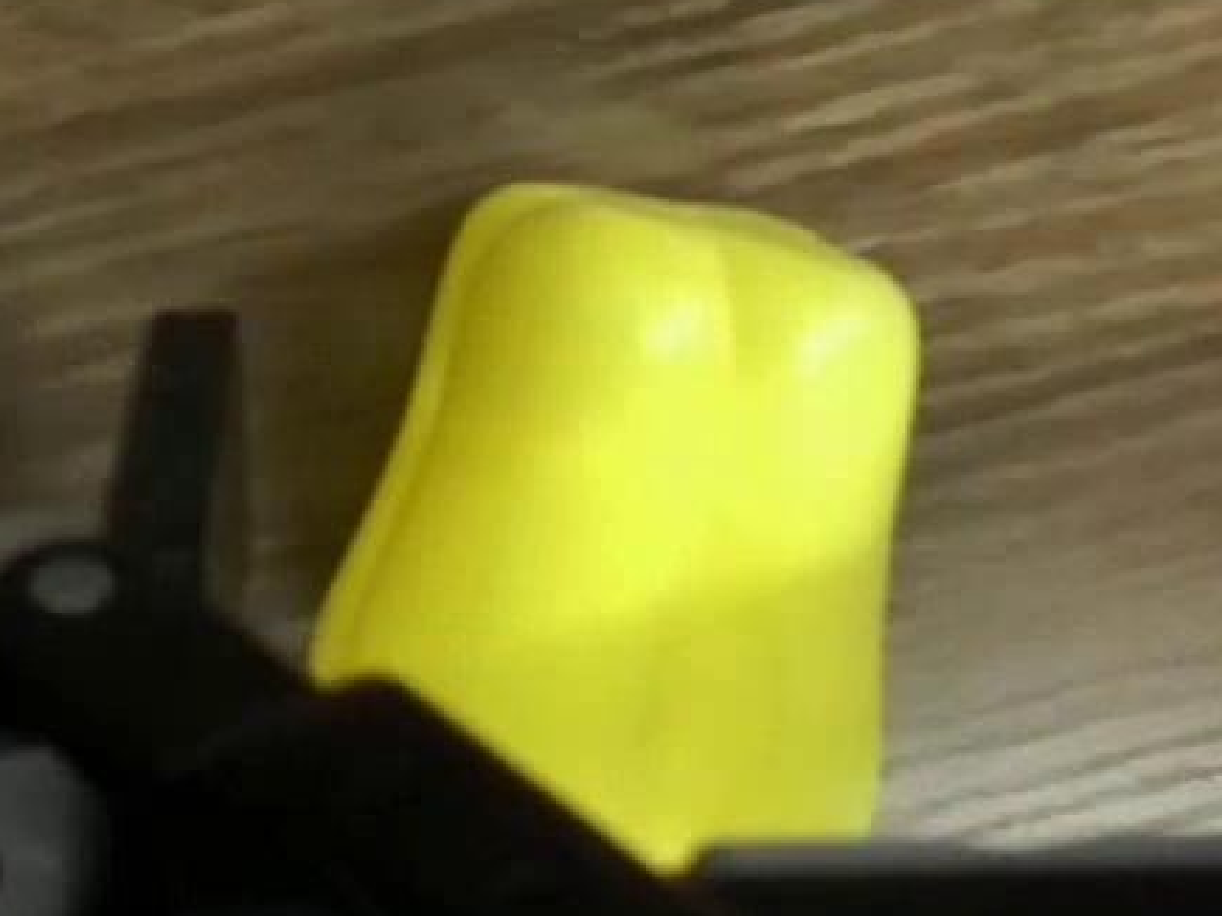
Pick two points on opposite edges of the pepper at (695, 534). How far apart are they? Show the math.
Physical size ≈ 4.2 cm
Opposite edges: (399, 428), (885, 603)
Size in pixels = √((885 - 399)² + (603 - 428)²) = 517 px
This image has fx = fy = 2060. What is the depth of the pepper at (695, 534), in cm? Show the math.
Depth = focal length · physical size / size in pixels = 2060 · 4.2 / 517 = 16.7 cm
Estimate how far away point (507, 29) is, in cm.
19.2
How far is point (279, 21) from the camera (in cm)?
18.8
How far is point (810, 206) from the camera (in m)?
0.202
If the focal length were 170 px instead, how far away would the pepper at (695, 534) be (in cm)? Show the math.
Depth = focal length · physical size / size in pixels = 170 · 4.2 / 517 = 1.4 cm
